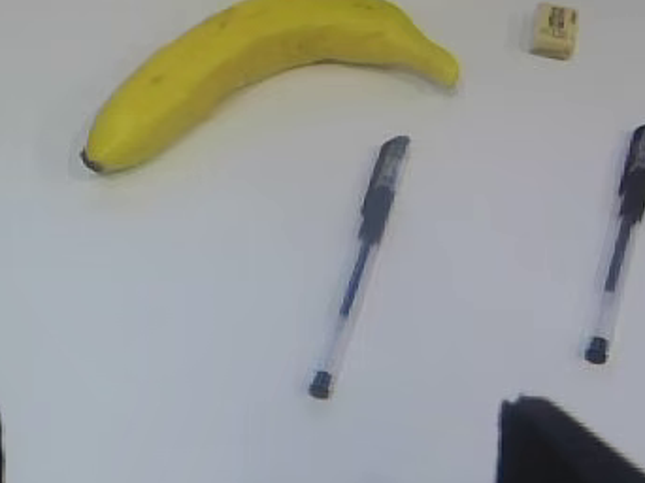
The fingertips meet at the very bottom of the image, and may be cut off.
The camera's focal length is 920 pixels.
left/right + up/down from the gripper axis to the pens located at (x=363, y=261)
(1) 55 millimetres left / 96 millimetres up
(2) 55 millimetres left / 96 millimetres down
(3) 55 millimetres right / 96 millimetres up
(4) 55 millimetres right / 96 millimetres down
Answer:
4
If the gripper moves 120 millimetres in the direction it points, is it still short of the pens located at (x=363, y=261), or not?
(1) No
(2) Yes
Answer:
2
